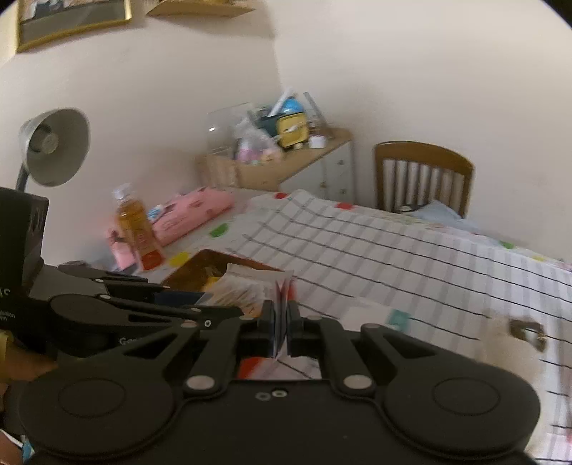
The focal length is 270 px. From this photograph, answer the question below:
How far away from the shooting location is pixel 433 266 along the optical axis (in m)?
0.397

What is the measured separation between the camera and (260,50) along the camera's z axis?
1006 mm

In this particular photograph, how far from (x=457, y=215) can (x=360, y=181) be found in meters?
0.522

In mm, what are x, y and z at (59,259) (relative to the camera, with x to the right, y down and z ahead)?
(-648, 45, 576)

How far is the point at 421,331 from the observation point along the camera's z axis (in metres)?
0.303

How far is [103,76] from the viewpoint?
542mm

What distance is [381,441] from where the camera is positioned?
1.47 inches

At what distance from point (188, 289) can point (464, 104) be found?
3.710 ft

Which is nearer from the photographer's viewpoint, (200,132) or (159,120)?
(159,120)

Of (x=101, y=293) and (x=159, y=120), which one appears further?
(x=159, y=120)

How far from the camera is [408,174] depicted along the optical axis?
1031 mm

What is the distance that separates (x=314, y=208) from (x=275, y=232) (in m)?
0.115

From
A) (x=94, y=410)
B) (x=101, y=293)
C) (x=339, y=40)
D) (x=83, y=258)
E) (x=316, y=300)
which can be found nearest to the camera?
(x=94, y=410)

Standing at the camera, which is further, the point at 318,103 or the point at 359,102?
the point at 318,103

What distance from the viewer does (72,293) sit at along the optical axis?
132 millimetres

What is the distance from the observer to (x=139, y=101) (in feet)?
2.209

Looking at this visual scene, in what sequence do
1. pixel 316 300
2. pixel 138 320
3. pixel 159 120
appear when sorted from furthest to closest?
pixel 159 120 → pixel 316 300 → pixel 138 320

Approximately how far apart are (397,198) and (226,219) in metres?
0.827

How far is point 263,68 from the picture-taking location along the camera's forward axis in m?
1.054

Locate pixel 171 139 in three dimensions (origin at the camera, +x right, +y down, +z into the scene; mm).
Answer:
(-377, -357, 808)

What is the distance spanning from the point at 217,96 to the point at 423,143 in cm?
83.2

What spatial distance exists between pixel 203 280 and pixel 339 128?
39.73 inches

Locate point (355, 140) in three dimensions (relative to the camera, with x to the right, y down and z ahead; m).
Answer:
(0.349, -0.484, 1.143)
